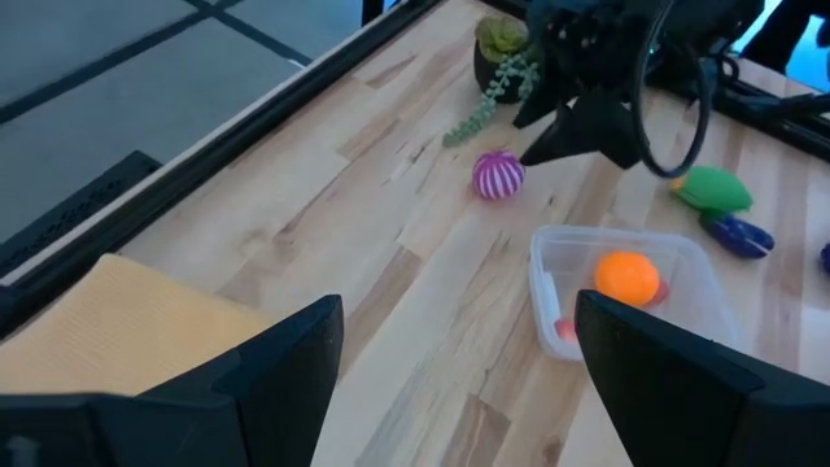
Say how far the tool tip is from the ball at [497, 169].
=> 13.2 in.
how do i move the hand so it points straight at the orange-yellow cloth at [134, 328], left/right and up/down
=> Left 8.4 in, down 4.2 in.
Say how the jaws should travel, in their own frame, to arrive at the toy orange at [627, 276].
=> Right 6.9 in, down 4.1 in, forward 9.6 in.
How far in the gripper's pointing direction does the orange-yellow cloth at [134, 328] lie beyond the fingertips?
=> 6.3 in.
